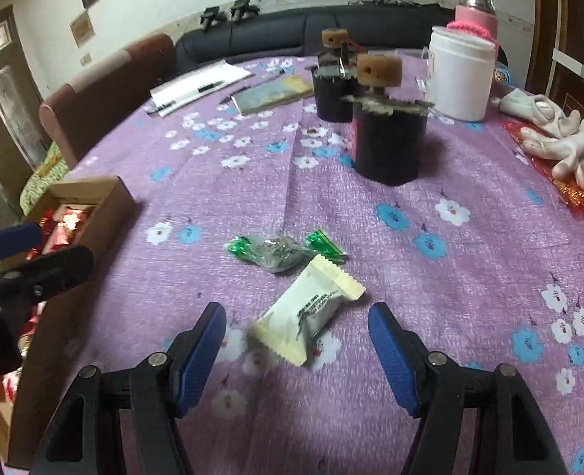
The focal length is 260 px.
the purple flowered desk @ (489, 258) rearward offset from point (300, 388):
0.8in
depth order the cream sachet @ (310, 310) vs the green-ended candy @ (284, 251) - farther:
the green-ended candy
estimated 3D distance, the purple flowered desk @ (489, 258) to point (455, 145):
4.1in
the dark jar @ (388, 143) distance to camera:
6.3in
less depth (point (420, 394) vs point (455, 145)):
point (420, 394)
depth order point (221, 90) vs point (353, 434) - farther:
point (221, 90)
distance from the dark jar @ (388, 143) to the cream sachet @ (310, 310):
4.8in
true distance point (300, 388) to the green-ended candy @ (284, 251):
2.9in
